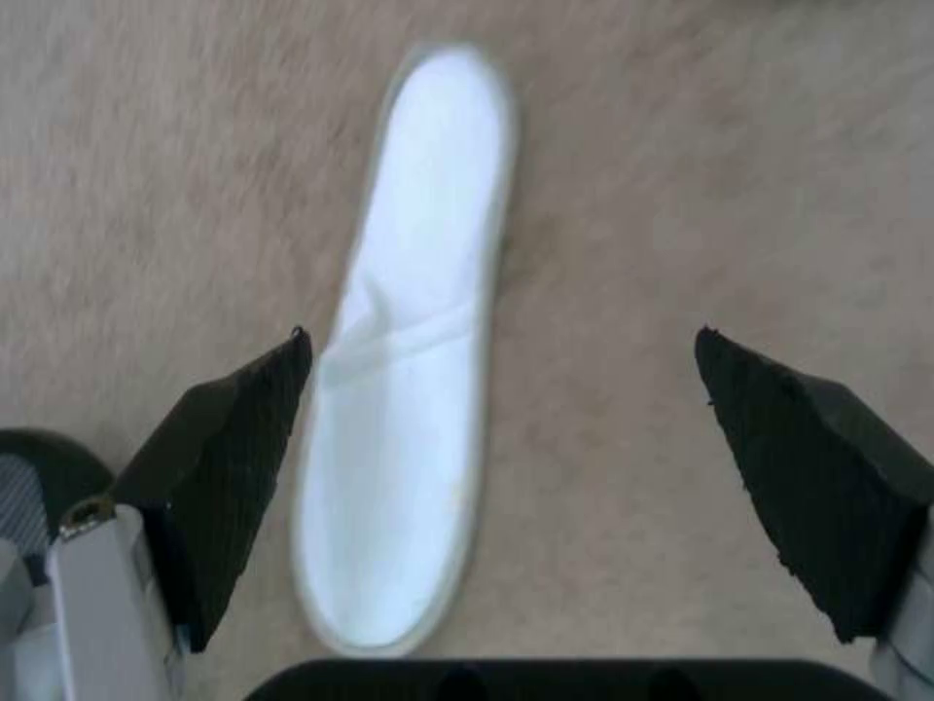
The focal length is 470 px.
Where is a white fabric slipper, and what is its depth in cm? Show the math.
Location: (390, 463)
Endpoints: (330, 342), (486, 359)
Span in the image = sqrt((486 - 330)^2 + (359 - 342)^2) = 157 px
Physical span: about 9.0 cm
Depth = focal length * physical span / span in the image = 470 * 9.0 / 157 = 26.9 cm
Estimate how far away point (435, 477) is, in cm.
24.8
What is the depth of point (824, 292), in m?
0.236
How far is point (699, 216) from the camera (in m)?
0.251
